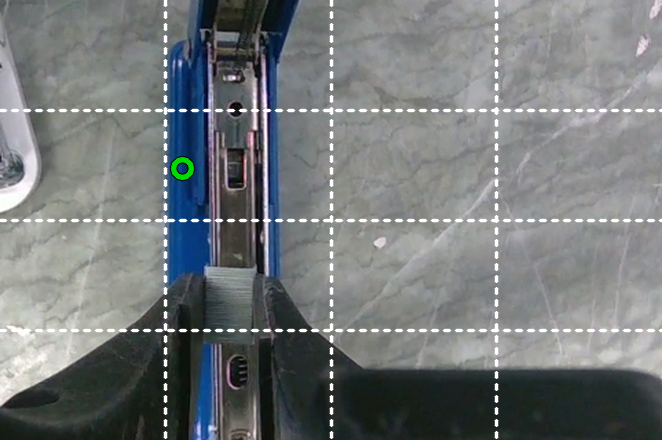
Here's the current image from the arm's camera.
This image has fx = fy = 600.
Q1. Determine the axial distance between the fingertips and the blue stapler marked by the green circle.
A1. About 4.2 cm.

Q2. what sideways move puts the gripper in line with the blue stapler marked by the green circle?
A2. 1.5 cm left.

